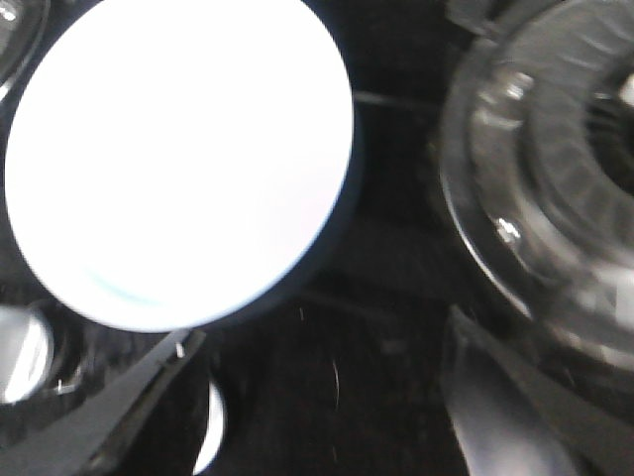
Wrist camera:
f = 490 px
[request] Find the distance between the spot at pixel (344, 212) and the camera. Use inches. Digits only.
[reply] 9.4
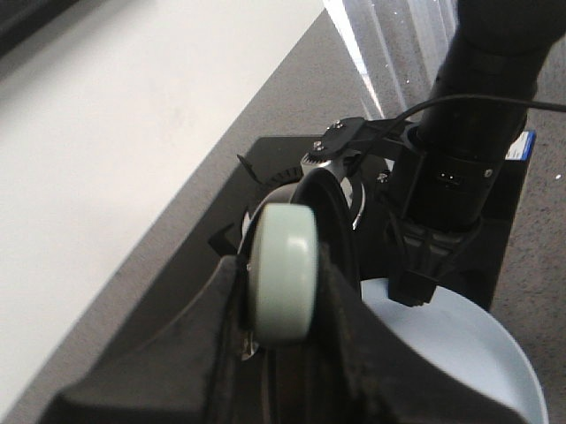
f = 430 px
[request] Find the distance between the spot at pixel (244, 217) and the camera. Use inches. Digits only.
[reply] 23.3
